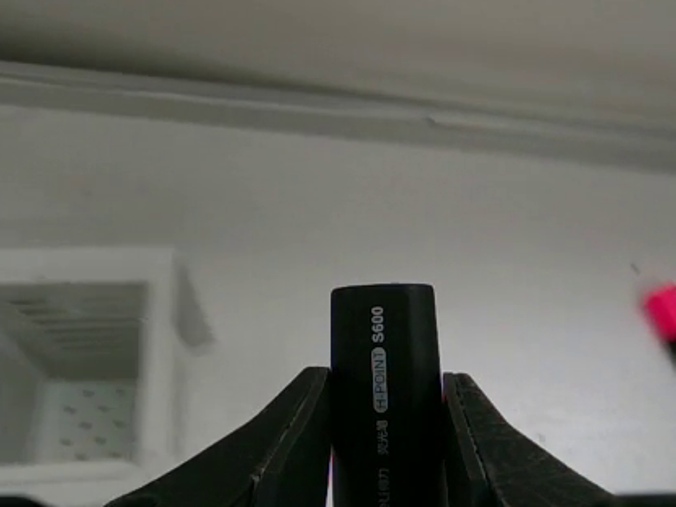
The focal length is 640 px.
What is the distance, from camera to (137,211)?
0.439 m

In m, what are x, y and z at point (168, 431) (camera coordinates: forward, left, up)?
(0.252, 0.066, -0.070)

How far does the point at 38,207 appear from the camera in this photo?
0.436 metres

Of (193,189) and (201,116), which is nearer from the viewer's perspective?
(193,189)

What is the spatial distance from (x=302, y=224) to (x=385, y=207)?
5.9 cm

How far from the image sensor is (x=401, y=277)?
16.77 inches

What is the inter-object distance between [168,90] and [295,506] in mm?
453

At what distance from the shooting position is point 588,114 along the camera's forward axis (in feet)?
1.629

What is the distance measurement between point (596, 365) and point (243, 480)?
37.2cm

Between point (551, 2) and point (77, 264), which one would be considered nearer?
point (77, 264)

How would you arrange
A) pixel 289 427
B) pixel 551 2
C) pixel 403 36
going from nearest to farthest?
pixel 289 427 → pixel 551 2 → pixel 403 36

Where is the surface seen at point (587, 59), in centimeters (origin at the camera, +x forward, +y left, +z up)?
(44.0, -17.4, 13.5)

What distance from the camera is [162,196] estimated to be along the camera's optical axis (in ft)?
1.460

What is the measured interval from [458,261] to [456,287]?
0.065 ft

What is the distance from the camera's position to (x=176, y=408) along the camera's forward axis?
378mm

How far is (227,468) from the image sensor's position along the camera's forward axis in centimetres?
8.8

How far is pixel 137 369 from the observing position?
35.9 cm

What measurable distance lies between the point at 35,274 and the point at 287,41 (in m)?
0.259

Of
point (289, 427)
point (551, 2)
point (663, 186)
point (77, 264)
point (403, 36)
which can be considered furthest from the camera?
point (663, 186)

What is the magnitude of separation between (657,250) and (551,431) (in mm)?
164

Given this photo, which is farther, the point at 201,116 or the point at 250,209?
the point at 201,116

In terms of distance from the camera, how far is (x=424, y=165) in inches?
18.41

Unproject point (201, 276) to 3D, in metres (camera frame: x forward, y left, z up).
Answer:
(0.420, 0.086, -0.015)
